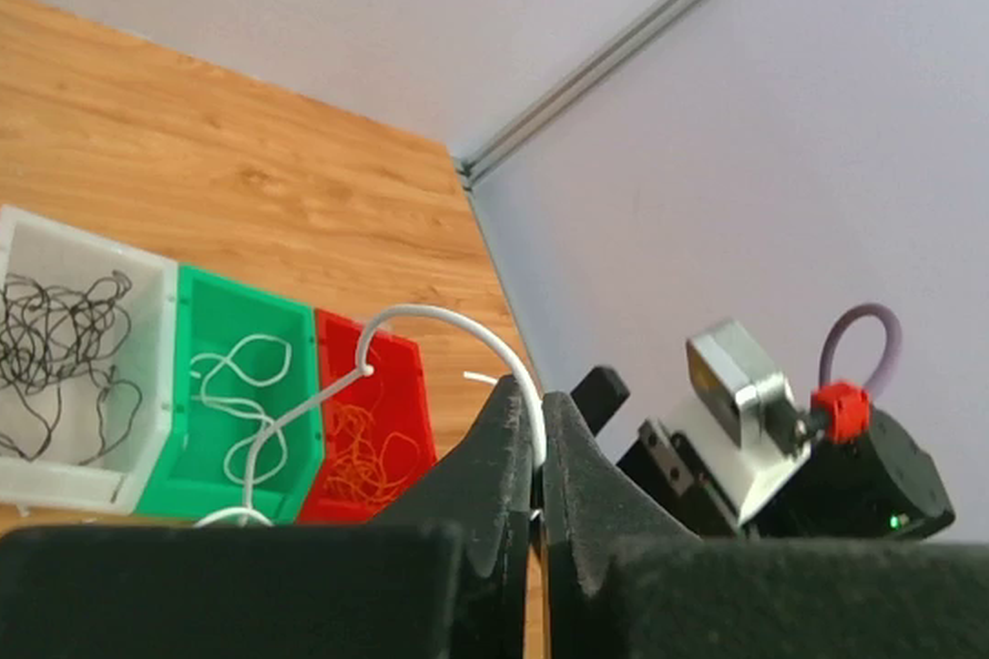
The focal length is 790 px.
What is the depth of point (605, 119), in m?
1.10
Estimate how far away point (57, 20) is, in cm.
72.0
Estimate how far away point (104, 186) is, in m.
0.67
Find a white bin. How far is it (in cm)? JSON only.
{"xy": [46, 252], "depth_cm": 53.1}
